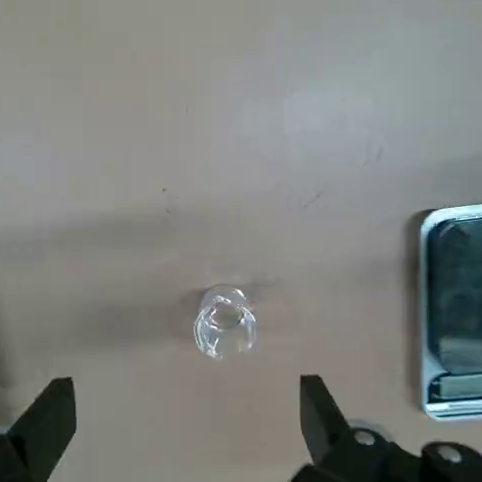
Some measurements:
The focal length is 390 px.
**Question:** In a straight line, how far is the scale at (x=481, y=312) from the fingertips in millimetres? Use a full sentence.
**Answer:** The scale at (x=481, y=312) sits 304 mm from the gripper's fingertips.

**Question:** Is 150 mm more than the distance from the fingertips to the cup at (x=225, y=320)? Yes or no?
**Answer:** No.

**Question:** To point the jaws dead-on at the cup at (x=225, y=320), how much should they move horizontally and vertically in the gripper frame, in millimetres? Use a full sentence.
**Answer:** To line the gripper up with the cup at (x=225, y=320) in its own frame, it should move 20 mm to the right and 43 mm down.

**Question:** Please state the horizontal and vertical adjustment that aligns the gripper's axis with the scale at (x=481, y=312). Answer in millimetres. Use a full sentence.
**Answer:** The in-plane displacement from the gripper axis to the scale at (x=481, y=312) amounts to 243 mm to the right and 28 mm down.

